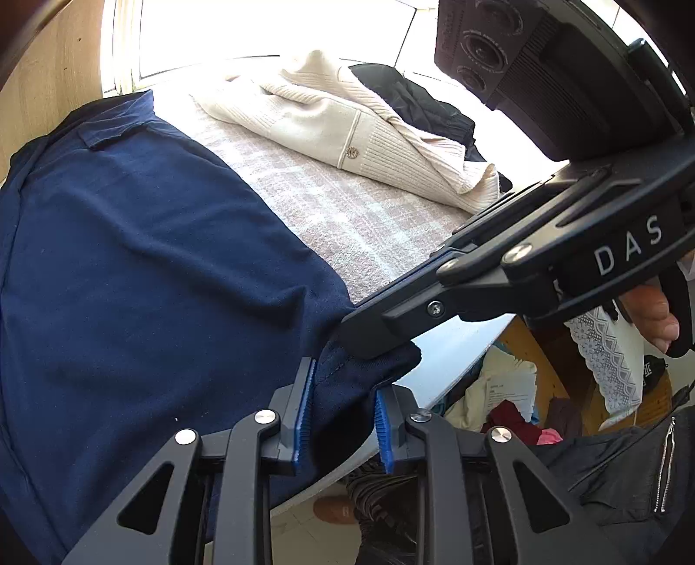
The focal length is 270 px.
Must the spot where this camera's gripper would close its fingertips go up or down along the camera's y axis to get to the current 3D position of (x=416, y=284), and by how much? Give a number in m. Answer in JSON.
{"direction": "up", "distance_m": 0.038}

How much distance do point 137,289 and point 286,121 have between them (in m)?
0.218

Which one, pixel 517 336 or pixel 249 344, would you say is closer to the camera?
pixel 249 344

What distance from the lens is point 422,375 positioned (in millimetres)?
158

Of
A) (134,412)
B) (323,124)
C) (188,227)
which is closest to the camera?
(134,412)

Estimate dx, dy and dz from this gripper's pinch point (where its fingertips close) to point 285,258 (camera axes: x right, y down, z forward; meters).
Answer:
(-0.038, -0.057, 0.041)

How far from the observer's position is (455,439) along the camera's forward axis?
0.207ft

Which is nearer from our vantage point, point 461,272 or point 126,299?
point 461,272

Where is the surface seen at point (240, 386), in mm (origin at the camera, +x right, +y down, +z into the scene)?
(-55, 50, 128)

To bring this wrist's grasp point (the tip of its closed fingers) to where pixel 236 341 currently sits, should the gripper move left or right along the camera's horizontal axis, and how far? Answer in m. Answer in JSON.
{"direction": "left", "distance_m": 0.060}

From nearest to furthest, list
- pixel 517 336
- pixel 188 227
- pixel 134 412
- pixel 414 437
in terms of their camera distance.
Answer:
pixel 414 437 → pixel 134 412 → pixel 188 227 → pixel 517 336

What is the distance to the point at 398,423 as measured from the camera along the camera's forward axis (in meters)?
0.076

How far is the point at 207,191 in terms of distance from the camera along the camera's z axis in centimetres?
18.8

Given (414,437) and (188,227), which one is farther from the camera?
(188,227)

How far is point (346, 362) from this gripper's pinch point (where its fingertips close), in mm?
26

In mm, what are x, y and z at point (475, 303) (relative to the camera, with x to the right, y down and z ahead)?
(39, 3, 72)

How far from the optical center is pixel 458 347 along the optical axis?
0.174m

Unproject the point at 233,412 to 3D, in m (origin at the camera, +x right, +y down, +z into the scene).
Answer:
(-0.058, 0.062, 0.121)

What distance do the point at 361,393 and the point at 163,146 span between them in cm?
30.6

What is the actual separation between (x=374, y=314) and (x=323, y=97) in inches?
9.96

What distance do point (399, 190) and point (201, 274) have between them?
0.198 m

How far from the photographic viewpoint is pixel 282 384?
0.133 m

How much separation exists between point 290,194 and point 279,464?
205 mm

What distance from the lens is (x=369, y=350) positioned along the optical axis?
0.097m

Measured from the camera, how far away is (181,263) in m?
0.148

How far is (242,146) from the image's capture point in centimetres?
24.4

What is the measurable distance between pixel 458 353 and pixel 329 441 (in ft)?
0.352
